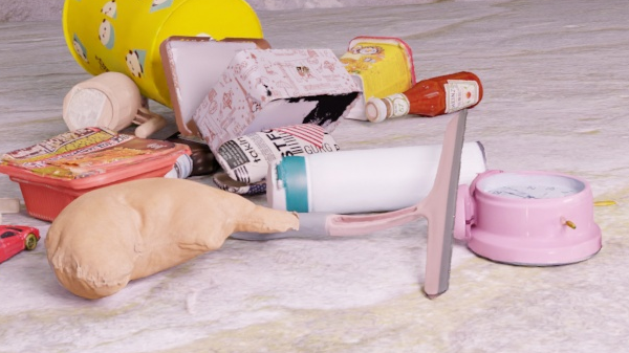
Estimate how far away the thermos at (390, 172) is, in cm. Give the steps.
Edges: (267, 183), (485, 169)
Physical span across the line of sight ≈ 22.6 cm
Span in the image = sqrt((485 - 267)^2 + (183 - 169)^2) = 218 px
Focal length ≈ 960 px
Distance = focal length * physical span / span in the image = 960 * 22.6 / 218 = 99.5 cm
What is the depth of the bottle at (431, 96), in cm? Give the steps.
Edges: (365, 111), (483, 86)
Physical span across the line of sight ≈ 17.8 cm
Span in the image = sqrt((483 - 365)^2 + (111 - 86)^2) = 121 px
Distance = focal length * physical span / span in the image = 960 * 17.8 / 121 = 141.2 cm
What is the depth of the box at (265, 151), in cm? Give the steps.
Edges: (212, 177), (337, 146)
Physical span across the line of sight ≈ 15.0 cm
Span in the image = sqrt((337 - 212)^2 + (177 - 146)^2) = 129 px
Distance = focal length * physical span / span in the image = 960 * 15.0 / 129 = 111.6 cm
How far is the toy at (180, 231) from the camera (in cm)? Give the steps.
Edges: (71, 292), (293, 213)
Physical span across the line of sight ≈ 21.1 cm
Span in the image = sqrt((293 - 71)^2 + (292 - 213)^2) = 236 px
Distance = focal length * physical span / span in the image = 960 * 21.1 / 236 = 85.8 cm
